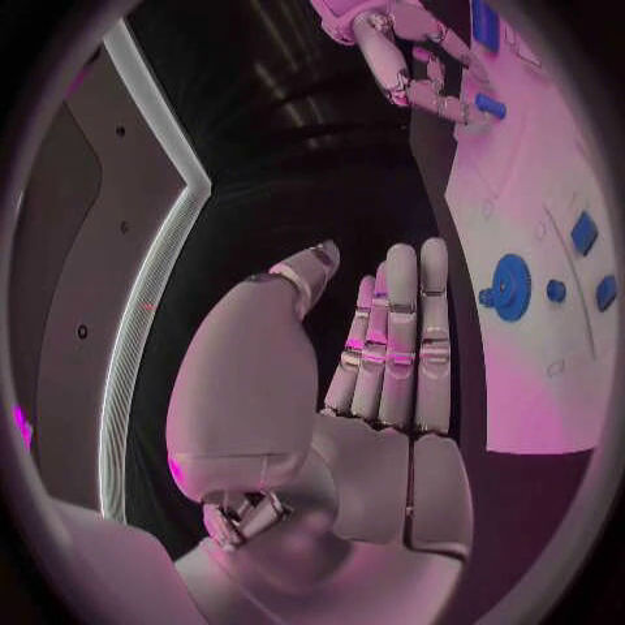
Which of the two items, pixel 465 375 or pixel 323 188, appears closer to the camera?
pixel 465 375

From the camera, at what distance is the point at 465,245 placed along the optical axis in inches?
9.07

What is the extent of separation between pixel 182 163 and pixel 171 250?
701 millimetres

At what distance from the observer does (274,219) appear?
81.9cm

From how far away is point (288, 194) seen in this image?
2.795 ft

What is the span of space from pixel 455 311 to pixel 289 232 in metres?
0.671

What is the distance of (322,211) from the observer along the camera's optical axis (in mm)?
713

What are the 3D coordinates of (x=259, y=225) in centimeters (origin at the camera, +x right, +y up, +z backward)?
(-28.7, 35.6, -84.0)

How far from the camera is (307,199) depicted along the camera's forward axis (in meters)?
0.777

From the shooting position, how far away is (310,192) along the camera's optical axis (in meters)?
0.790

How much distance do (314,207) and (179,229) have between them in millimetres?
1190

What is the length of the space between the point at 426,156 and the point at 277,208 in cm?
70.2

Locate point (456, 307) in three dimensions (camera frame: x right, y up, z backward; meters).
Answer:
(0.273, 0.006, -0.272)

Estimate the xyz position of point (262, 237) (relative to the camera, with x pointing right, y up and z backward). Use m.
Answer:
(-0.256, 0.287, -0.796)

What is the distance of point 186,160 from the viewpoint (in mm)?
1112

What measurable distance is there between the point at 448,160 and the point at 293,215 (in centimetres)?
66.3

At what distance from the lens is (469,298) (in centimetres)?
22.4

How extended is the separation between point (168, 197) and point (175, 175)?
177 millimetres

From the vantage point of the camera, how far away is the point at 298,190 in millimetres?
830
